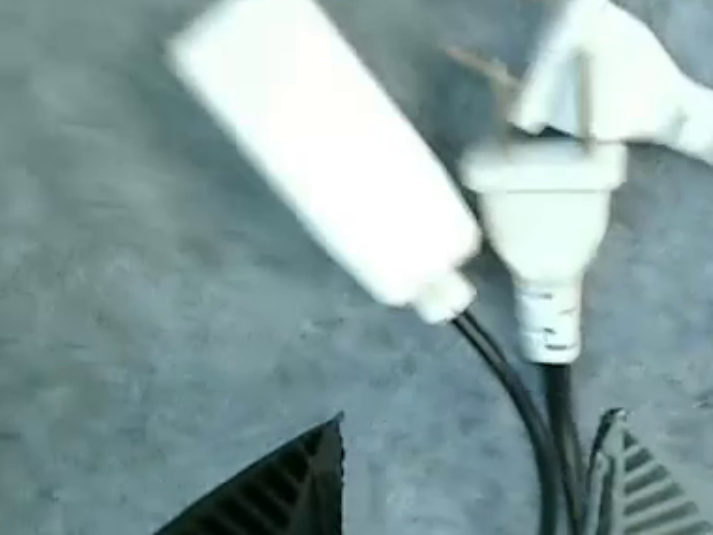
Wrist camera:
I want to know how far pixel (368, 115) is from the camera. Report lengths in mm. Approximately 131 mm.
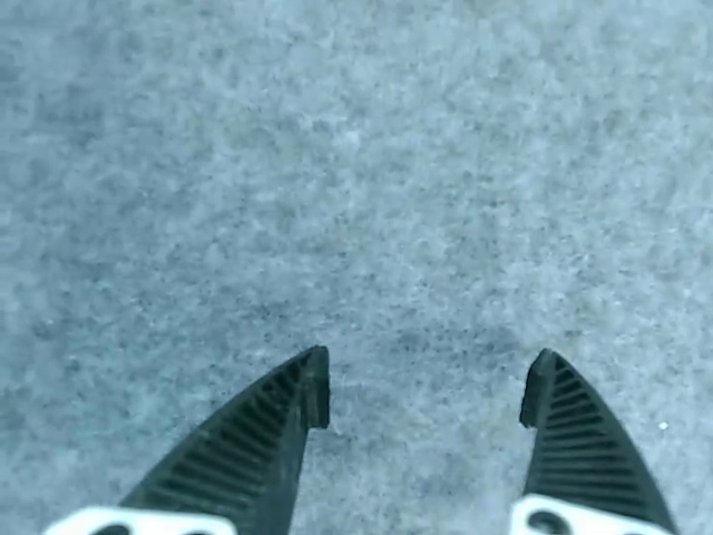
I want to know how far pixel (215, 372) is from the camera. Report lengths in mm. Approximately 125 mm.
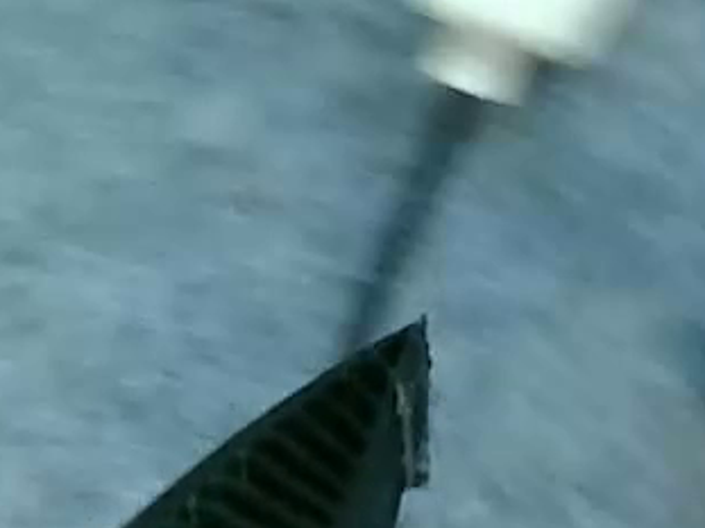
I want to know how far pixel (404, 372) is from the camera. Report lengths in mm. Approximately 122 mm.
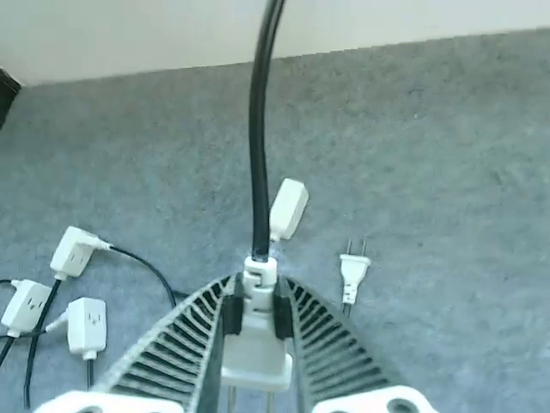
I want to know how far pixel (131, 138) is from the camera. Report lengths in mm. Approximately 472 mm.
